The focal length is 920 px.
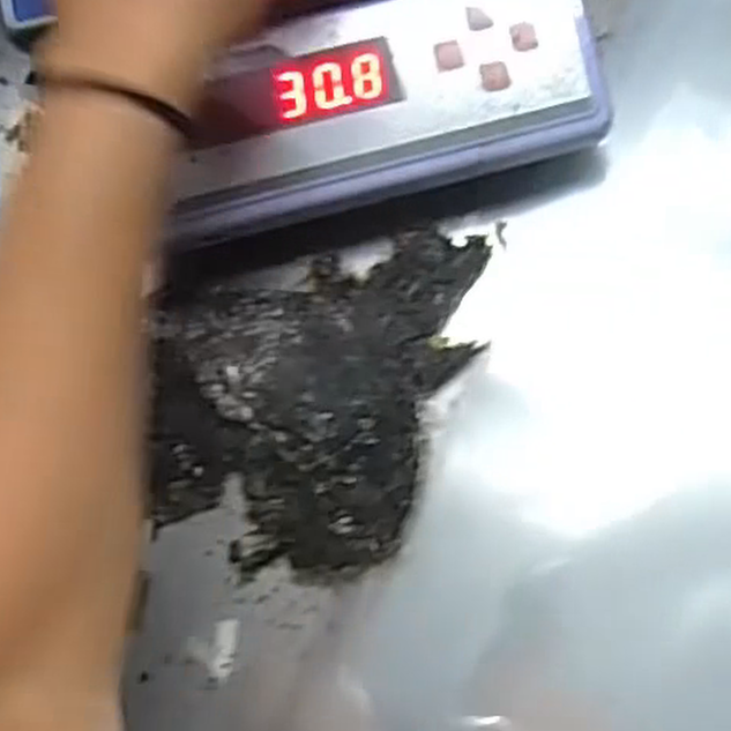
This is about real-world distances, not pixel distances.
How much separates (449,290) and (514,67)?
0.121m

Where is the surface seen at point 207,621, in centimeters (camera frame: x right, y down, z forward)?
(-7.7, 13.2, 48.9)

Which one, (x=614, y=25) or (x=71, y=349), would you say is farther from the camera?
(x=614, y=25)

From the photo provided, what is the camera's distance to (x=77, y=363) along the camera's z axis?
0.323m

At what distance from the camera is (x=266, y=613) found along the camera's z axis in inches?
19.21

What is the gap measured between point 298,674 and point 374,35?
332 mm

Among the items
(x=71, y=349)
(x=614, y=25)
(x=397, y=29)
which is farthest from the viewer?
(x=614, y=25)

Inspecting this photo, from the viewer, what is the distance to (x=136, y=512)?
0.343 metres

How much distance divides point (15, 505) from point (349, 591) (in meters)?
0.223

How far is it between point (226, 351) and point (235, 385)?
2.0 cm

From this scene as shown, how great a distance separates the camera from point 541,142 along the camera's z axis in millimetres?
480

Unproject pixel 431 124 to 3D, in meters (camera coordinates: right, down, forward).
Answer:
(0.037, -0.124, 0.479)

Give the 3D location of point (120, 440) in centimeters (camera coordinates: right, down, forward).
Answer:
(-8.1, 2.6, 33.5)

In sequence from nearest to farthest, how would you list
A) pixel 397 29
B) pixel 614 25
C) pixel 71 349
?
pixel 71 349, pixel 397 29, pixel 614 25

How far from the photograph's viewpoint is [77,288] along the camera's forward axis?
32.1 cm

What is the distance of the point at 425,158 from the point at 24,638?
293 millimetres

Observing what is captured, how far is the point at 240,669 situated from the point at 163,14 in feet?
1.022

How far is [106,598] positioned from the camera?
0.329 m

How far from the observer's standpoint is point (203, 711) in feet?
1.560

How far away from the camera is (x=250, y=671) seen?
48.1 centimetres

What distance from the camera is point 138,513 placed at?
1.125 ft
